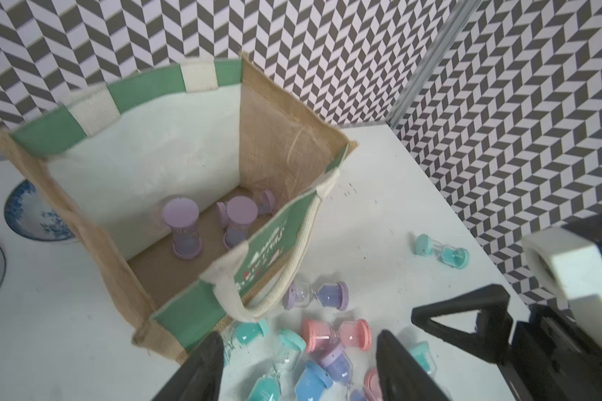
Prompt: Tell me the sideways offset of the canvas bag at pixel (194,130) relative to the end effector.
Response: Roughly 11.7 centimeters to the left for the canvas bag at pixel (194,130).

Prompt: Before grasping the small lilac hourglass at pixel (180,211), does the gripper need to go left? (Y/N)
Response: Y

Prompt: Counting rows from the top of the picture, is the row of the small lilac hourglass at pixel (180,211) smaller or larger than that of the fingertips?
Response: The row number is smaller for the small lilac hourglass at pixel (180,211).

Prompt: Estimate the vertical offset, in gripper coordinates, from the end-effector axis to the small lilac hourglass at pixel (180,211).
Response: In the gripper's own frame, the vertical correction needed to align with the small lilac hourglass at pixel (180,211) is 7.7 centimeters down.

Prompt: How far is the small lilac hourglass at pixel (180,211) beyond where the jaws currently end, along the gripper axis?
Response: That'd be 21.7 centimeters.

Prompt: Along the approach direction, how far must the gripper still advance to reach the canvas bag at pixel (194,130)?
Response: Around 26.7 centimeters forward.

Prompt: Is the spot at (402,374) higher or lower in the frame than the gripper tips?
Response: In the frame, the spot at (402,374) appears lower than the gripper tips.

